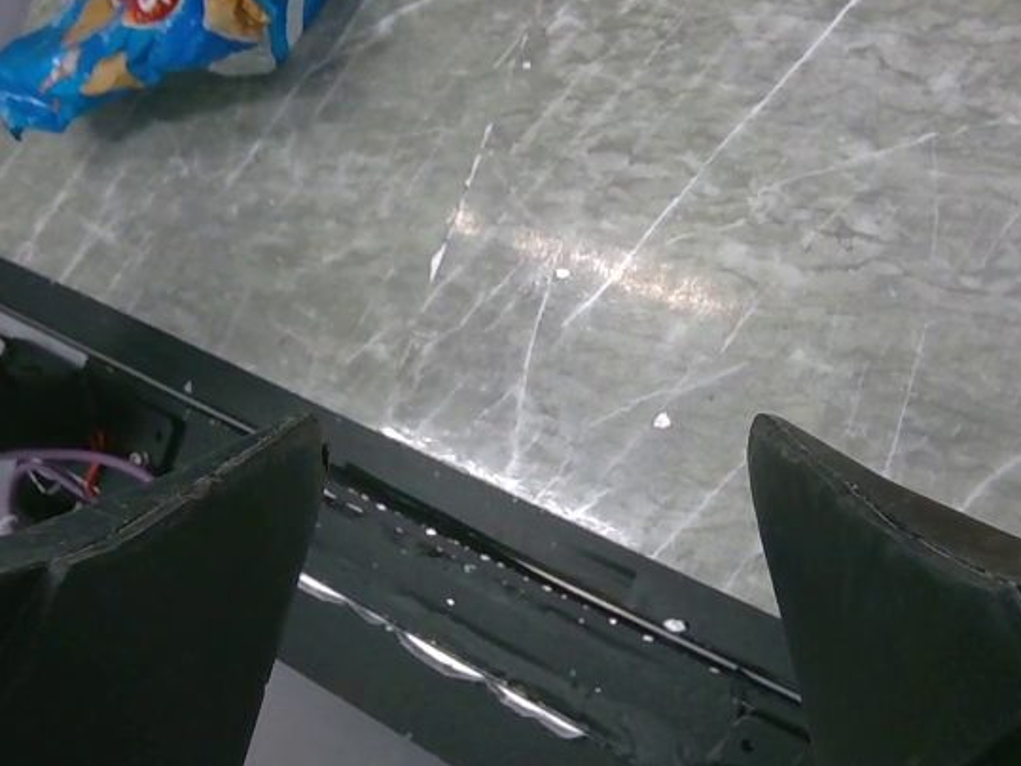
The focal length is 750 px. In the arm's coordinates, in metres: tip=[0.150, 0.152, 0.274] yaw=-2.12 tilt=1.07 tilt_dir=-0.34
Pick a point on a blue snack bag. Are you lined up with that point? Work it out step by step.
Blue snack bag: pixel (228, 2)
Where the gripper would land if it went straight down: (731, 452)
Gap right in the picture ~ -0.268 m
Gap up in the picture ~ 0.259 m
Picture right, in the arm's axes = (cos(yaw), sin(yaw)) = (cos(-2.12), sin(-2.12)) = (-0.522, -0.853)
Picture up, in the arm's axes = (-sin(yaw), cos(yaw)) = (0.853, -0.522)
Move = gap right * picture right + gap up * picture up = -0.268 * (-0.522, -0.853) + 0.259 * (0.853, -0.522) = (0.361, 0.093) m
New position = tip + move = (0.150, 0.152) + (0.361, 0.093) = (0.511, 0.245) m
Distance to move = sqrt(0.361**2 + 0.093**2) = 0.373 m
Lined up (within 0.02 m)? 0.373 >= 0.02, so no
